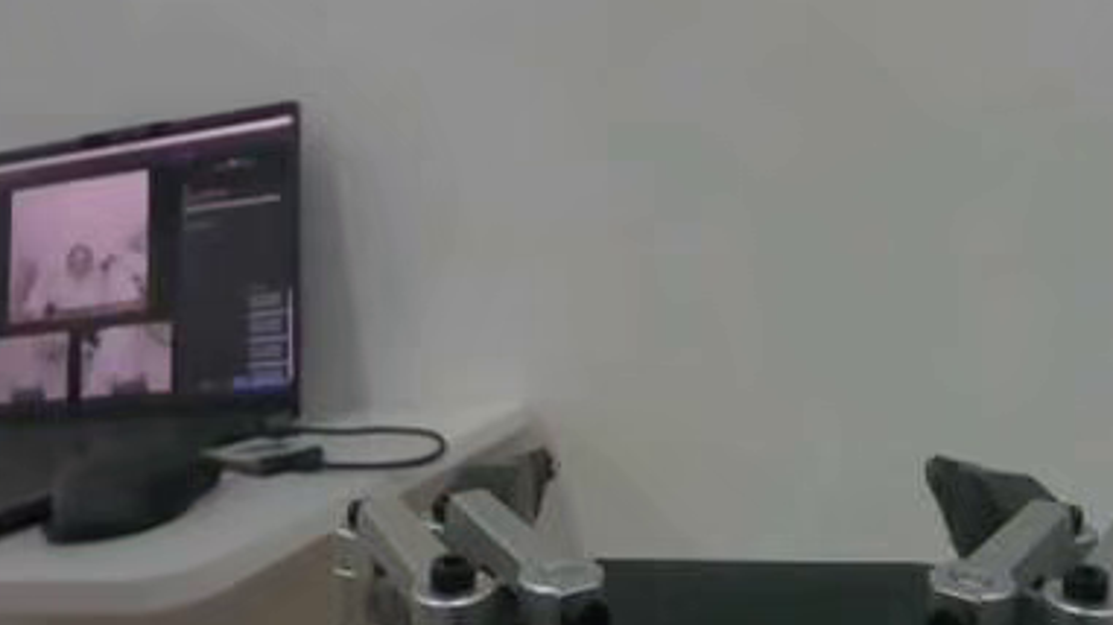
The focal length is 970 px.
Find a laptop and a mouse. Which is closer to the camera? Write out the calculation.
Laptop: pixel (132, 226), depth: about 78.0 cm
Mouse: pixel (127, 489), depth: about 47.5 cm
Comparison: 47.5 < 78.0
Closer to the camera: mouse
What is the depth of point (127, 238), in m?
0.780
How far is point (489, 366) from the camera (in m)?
0.728
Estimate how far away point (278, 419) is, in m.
0.703
